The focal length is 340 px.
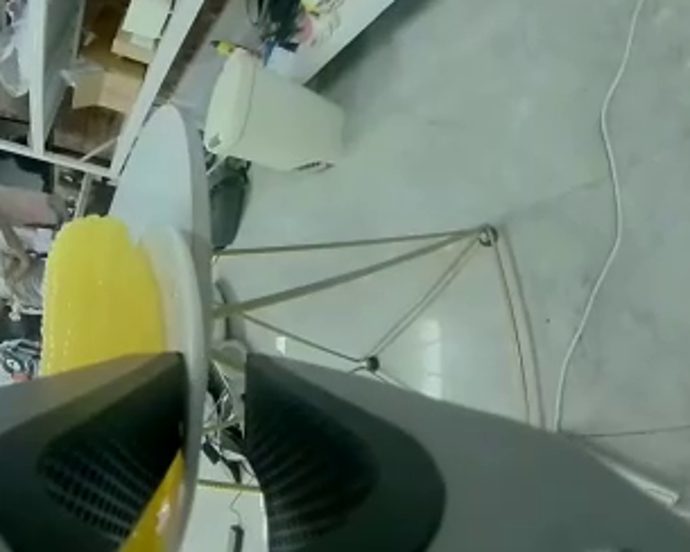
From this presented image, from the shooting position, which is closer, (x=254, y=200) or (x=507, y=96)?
(x=507, y=96)

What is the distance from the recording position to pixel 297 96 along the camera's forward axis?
0.869 m

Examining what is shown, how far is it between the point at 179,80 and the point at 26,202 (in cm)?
309.4

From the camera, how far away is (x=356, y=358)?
87.8 centimetres

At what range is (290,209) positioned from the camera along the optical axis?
3.824 ft

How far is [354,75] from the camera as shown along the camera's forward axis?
38.50 inches

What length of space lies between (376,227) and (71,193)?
8.771 feet

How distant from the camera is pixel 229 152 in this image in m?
0.819

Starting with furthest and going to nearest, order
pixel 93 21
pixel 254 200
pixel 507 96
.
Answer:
1. pixel 254 200
2. pixel 93 21
3. pixel 507 96

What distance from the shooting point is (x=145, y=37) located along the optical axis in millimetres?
730

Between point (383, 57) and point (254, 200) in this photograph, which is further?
point (254, 200)

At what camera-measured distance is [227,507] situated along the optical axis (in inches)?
43.92

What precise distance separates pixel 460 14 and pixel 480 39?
4.13 inches

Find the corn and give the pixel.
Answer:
[91, 292]

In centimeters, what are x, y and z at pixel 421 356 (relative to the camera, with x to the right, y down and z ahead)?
(16.0, 16.6, 76.0)

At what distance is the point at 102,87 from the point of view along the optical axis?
852 mm

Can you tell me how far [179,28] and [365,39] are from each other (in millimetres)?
580

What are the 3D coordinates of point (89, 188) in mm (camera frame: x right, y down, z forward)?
(-1947, -614, 2085)
